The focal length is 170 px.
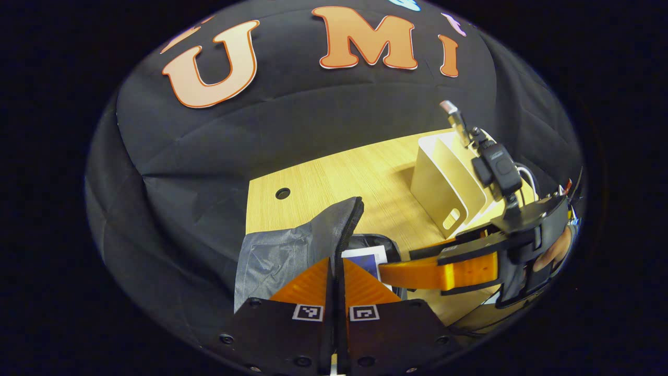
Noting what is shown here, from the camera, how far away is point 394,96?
524 millimetres

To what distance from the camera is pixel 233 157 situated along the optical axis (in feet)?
1.763

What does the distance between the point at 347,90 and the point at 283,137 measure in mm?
298

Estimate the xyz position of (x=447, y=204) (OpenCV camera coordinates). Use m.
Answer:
(0.274, 0.033, 0.329)

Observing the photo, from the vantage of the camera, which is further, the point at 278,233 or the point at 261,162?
the point at 261,162

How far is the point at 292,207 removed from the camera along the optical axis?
1.768 feet

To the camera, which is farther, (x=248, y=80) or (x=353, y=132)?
(x=353, y=132)

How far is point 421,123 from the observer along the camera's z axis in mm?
668

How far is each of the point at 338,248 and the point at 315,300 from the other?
0.201ft

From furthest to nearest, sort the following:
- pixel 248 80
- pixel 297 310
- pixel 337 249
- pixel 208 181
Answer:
pixel 208 181, pixel 248 80, pixel 337 249, pixel 297 310

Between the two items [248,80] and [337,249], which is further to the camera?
[248,80]

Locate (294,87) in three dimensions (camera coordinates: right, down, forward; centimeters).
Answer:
(-11.6, -36.3, 40.6)

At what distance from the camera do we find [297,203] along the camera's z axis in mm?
548

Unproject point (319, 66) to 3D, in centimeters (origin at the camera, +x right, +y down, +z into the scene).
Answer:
(-3.8, -42.5, 35.9)

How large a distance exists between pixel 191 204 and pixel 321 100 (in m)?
0.726

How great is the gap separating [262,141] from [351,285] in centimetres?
58.6

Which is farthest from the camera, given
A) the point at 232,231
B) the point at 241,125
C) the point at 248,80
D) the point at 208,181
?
the point at 232,231

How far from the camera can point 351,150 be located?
2.310ft

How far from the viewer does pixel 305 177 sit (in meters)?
0.632

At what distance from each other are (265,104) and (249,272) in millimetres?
559

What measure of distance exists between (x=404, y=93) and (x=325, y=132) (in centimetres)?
37.6

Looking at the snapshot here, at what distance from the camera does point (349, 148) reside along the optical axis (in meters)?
0.695

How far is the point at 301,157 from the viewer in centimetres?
65.8
